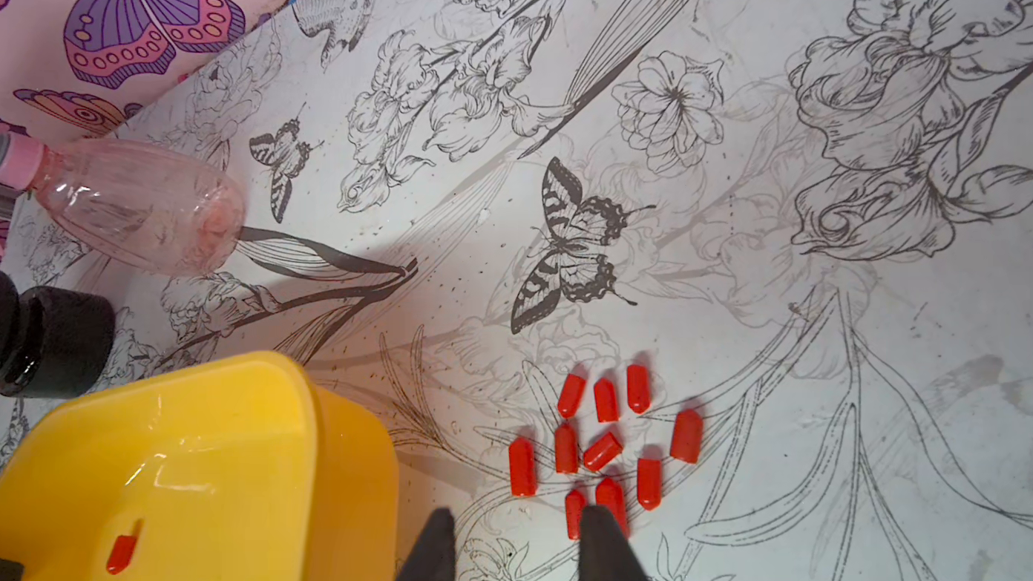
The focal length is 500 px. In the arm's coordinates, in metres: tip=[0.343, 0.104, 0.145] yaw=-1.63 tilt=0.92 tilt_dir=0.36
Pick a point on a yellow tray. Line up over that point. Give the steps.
Yellow tray: pixel (220, 456)
Spot straight below the gripper: (675, 490)
Gap right in the picture ≈ -0.266 m
Gap up in the picture ≈ 0.008 m
Picture right, in the arm's axes = (cos(yaw), sin(yaw)) = (cos(-1.63), sin(-1.63)) = (-0.059, -0.998)
Picture up, in the arm's axes = (-sin(yaw), cos(yaw)) = (0.998, -0.059)
Move = gap right × picture right + gap up × picture up = -0.266 × (-0.059, -0.998) + 0.008 × (0.998, -0.059) = (0.024, 0.265) m
New position = tip + move = (0.343, 0.104) + (0.024, 0.265) = (0.367, 0.369) m
Length of the move = √(0.024² + 0.265²) = 0.266 m
Lined up before the move (within 0.02 m)? 0.266 ≥ 0.02, so no
